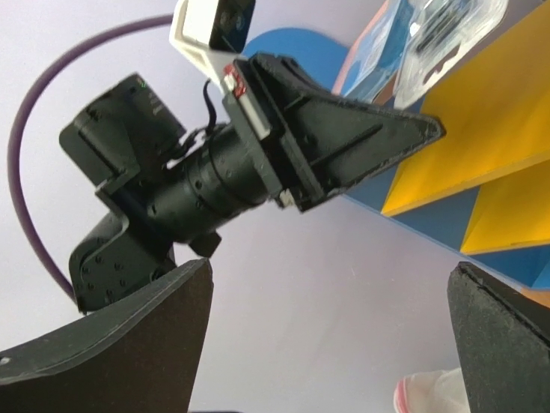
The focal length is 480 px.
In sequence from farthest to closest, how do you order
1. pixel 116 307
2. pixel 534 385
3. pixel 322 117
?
pixel 322 117, pixel 116 307, pixel 534 385

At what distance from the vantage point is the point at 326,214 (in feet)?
2.472

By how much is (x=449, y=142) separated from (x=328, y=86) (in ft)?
0.681

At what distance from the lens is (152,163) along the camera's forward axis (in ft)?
1.118

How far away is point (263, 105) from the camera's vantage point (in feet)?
0.968

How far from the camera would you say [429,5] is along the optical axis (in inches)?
11.55

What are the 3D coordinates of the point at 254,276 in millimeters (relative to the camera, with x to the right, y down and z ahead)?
(-29, 112, 777)

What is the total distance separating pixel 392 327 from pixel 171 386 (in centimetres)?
74.2

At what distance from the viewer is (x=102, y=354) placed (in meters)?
0.085

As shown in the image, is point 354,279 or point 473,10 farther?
point 354,279

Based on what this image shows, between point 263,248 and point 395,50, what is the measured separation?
0.477 meters

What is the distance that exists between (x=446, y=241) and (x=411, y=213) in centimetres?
6.7

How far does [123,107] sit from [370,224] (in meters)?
0.508

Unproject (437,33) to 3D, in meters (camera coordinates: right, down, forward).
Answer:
(0.096, -0.102, 0.276)

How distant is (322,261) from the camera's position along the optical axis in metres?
0.775

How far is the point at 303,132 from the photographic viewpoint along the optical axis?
0.303 m

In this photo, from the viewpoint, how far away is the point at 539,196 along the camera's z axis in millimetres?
552

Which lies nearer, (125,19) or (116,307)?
(116,307)

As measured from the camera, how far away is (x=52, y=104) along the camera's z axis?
71.4 cm

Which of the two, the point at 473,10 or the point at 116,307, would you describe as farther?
the point at 473,10

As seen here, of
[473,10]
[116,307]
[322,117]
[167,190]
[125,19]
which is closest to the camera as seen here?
[116,307]

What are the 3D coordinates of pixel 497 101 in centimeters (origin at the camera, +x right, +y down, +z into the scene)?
(22.6, -10.6, 46.6)

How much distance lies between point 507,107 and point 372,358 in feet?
1.722
